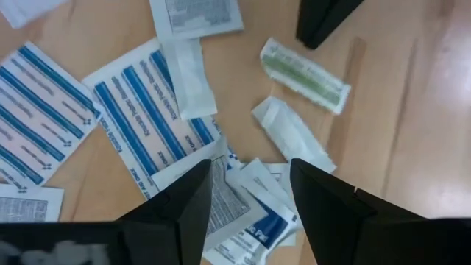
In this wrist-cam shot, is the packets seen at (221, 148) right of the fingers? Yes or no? No
